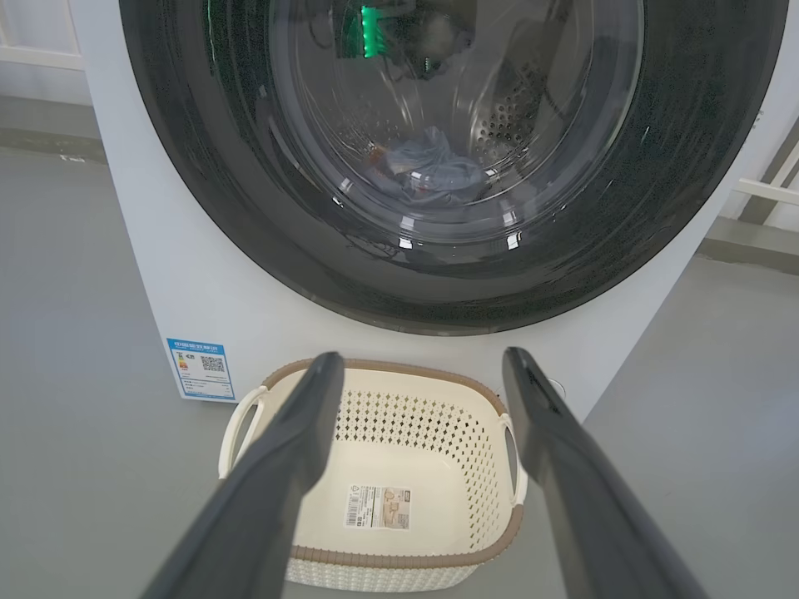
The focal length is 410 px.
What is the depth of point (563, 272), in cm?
41.1
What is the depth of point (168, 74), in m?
0.294
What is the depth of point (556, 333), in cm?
51.1
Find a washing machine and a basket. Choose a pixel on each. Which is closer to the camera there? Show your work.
Washing machine: at (412, 225), depth ≈ 41.7 cm
Basket: at (419, 454), depth ≈ 57.0 cm
Compare the depths: 41.7 < 57.0
Answer: washing machine
